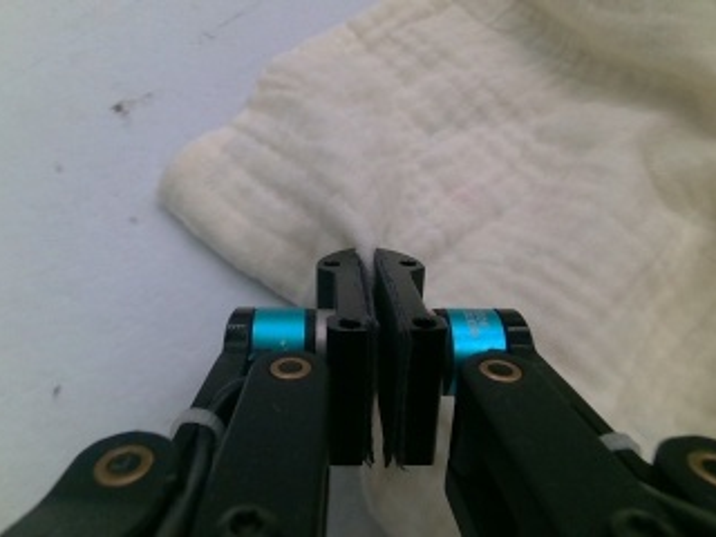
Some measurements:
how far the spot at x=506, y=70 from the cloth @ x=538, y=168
Around 44mm, point to point.
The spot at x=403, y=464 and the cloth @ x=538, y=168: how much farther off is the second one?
By about 53mm.
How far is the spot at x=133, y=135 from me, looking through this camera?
Close to 144mm.
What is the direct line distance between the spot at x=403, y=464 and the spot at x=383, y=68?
It comes to 124mm.
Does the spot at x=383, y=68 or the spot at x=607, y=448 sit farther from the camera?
The spot at x=383, y=68 is more distant.
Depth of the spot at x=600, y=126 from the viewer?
It's roughly 146mm from the lens.
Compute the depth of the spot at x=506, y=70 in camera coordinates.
I'd say 159mm.
